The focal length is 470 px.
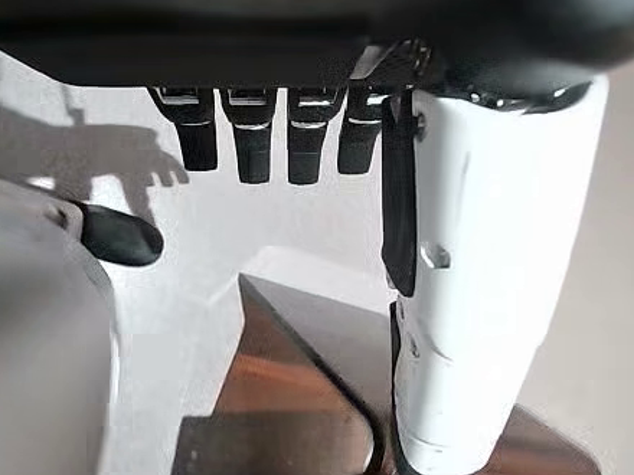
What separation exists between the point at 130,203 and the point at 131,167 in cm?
4.7

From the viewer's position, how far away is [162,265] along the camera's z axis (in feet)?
2.038

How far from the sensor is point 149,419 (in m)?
0.632

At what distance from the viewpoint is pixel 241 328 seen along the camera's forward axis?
2.241 feet

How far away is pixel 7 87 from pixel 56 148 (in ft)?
0.290

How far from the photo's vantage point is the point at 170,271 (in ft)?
2.057

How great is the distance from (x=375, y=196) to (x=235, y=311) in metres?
0.286

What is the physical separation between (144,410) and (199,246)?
9.07 inches

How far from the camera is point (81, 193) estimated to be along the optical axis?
56.7 cm

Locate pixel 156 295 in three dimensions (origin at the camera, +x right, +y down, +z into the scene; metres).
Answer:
(-0.216, 0.078, 0.621)

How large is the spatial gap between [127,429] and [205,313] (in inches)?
7.07

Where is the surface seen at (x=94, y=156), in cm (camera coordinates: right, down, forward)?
(-28.3, -10.3, 57.2)

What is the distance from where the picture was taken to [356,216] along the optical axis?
0.749m

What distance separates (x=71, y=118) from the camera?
55.6cm

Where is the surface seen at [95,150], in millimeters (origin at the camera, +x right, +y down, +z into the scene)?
(-281, -111, 571)

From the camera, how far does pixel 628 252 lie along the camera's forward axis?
1080 mm

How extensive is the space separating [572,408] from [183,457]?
805 mm

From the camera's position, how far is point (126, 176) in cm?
59.1
